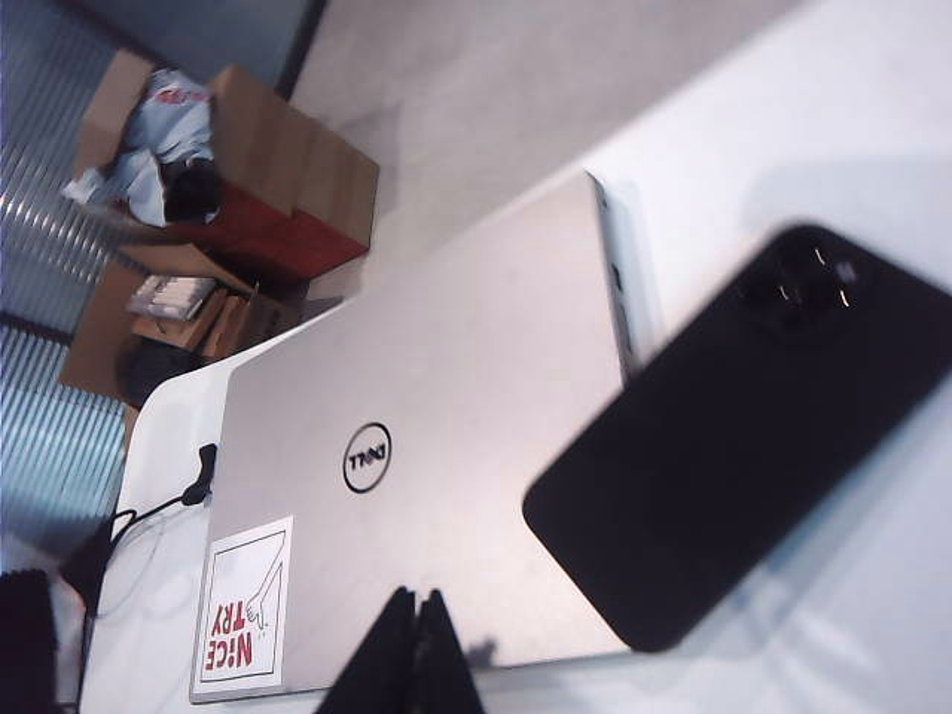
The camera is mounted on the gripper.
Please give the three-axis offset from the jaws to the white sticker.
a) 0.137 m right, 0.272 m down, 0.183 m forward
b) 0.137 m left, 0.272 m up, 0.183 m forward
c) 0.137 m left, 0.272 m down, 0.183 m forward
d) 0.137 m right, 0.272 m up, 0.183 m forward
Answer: c)
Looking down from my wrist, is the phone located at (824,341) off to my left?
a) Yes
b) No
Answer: b)
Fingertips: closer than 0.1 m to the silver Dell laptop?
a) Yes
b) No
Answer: b)
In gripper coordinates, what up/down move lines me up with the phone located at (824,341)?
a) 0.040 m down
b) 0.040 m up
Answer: a)
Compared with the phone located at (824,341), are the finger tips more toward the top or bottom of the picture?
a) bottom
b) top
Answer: a)
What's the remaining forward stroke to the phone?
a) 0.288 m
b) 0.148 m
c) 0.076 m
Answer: b)
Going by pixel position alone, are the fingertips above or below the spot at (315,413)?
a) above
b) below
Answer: b)
